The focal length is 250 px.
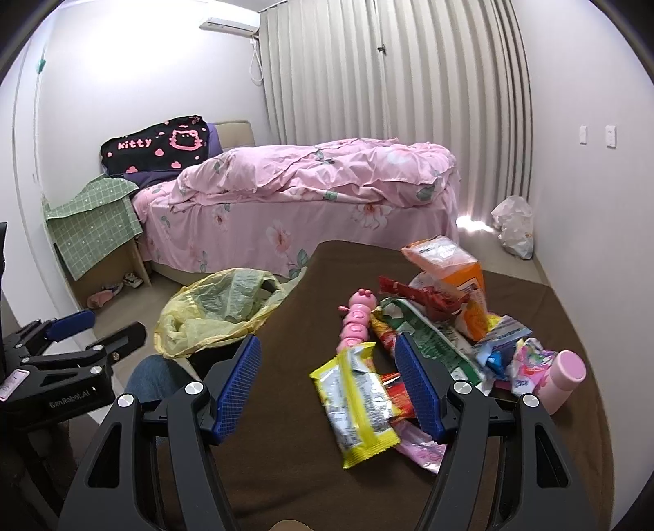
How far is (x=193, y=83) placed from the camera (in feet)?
5.32

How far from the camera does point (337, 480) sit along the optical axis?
164mm

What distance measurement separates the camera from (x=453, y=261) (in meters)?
0.24

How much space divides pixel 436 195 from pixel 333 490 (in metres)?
0.59

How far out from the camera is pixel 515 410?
6.2 centimetres

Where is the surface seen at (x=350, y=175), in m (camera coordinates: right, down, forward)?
(0.058, -0.255, 0.609)

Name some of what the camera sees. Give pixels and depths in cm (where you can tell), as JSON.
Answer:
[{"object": "pink caterpillar toy", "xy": [356, 323], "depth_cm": 31.3}, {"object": "pink bottle", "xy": [562, 380]}, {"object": "brown table", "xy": [286, 470], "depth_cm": 17.2}, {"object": "green packet", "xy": [433, 339], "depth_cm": 24.6}, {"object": "orange bag", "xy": [454, 274], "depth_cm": 23.8}, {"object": "yellow wrapper", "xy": [356, 398], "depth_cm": 19.9}]

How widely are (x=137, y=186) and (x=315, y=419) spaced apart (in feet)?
5.61

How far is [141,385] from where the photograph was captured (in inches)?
10.87

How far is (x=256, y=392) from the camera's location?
0.805 ft

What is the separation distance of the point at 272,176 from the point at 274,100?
2422 millimetres

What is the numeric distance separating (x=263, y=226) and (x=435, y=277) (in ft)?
2.14

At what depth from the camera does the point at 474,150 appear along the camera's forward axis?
1.73 meters

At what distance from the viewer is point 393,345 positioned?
27.0 centimetres

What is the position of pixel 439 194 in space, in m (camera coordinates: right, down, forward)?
(0.294, -0.213, 0.594)

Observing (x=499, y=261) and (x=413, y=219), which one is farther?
(x=499, y=261)

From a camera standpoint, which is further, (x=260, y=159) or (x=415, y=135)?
(x=415, y=135)

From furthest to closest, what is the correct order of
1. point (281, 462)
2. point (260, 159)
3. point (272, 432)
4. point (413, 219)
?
point (260, 159) > point (413, 219) > point (272, 432) > point (281, 462)
